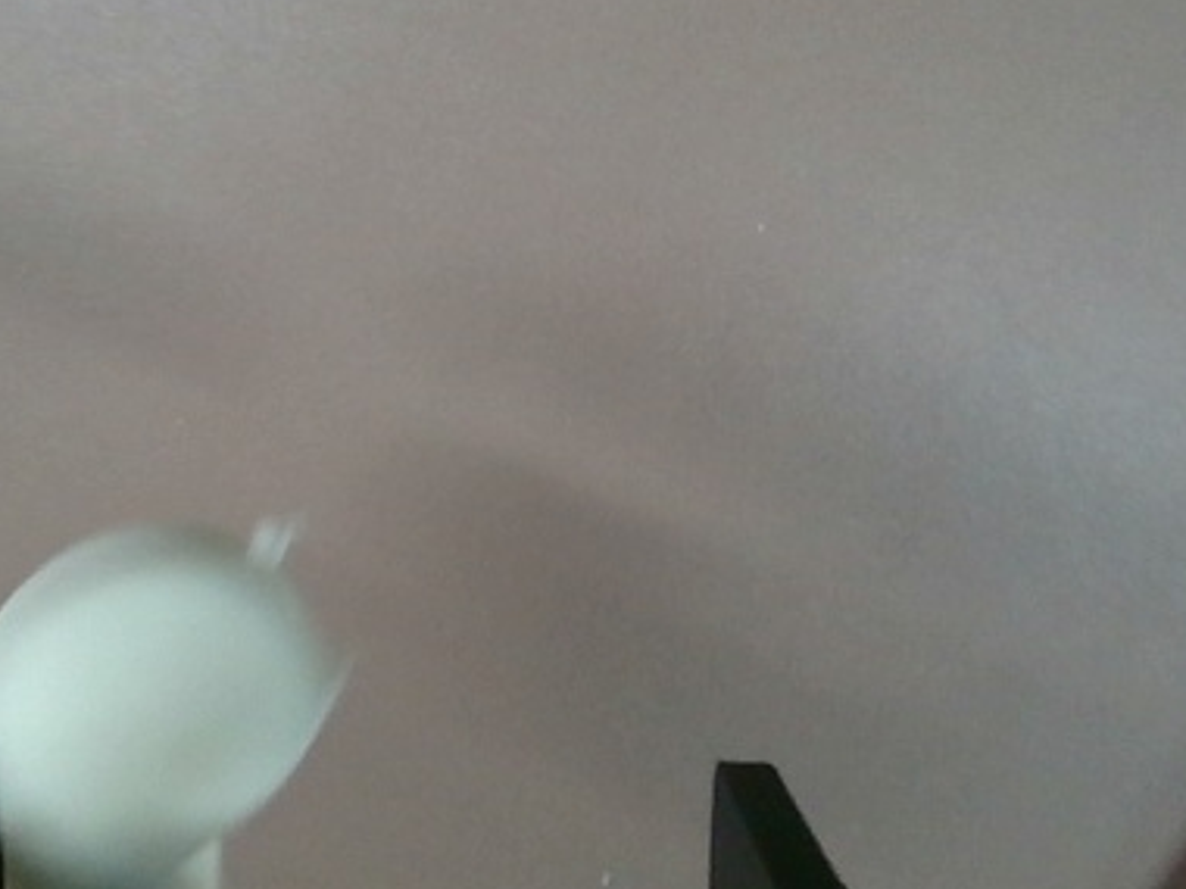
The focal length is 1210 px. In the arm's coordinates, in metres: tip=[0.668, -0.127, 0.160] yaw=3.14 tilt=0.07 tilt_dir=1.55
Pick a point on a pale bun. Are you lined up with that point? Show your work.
Pale bun: pixel (142, 750)
Where the gripper would land: (393, 514)
Error right in the image ~ -0.029 m
Error up in the image ~ 0.011 m (measured parallel to the ground, though from here the point appears below the landing spot)
Image right, in the arm's axes = (cos(yaw), sin(yaw)) = (cos(3.14), sin(3.14)) = (-1.000, 0.002)
Image up, in the arm's axes = (-sin(yaw), cos(yaw)) = (-0.002, -1.000)
Move = error right * image right + error up * image up = -0.029 * (-1.000, 0.002) + 0.011 * (-0.002, -1.000) = (0.029, -0.011) m
Goal = tip + move = (0.668, -0.127) + (0.029, -0.011) = (0.697, -0.138) m
Distance to move = sqrt(0.029**2 + (-0.011)**2) = 0.031 m
Lined up (within 0.02 m)? 0.031 >= 0.02, so no
